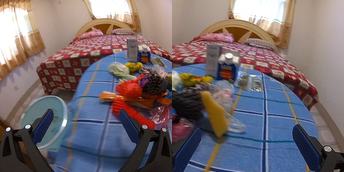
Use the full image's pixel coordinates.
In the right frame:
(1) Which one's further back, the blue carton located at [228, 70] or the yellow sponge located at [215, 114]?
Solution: blue carton
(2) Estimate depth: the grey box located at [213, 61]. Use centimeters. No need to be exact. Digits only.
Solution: 40
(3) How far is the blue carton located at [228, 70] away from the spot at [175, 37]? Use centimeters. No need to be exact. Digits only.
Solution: 276
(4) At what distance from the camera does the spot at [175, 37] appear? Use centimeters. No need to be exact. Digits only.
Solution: 202
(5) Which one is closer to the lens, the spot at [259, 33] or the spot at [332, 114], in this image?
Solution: spot at [332, 114]
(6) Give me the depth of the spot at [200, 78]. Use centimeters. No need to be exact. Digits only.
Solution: 32
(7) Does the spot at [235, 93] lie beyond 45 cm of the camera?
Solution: no
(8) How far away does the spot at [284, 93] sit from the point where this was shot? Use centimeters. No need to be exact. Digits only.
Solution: 40
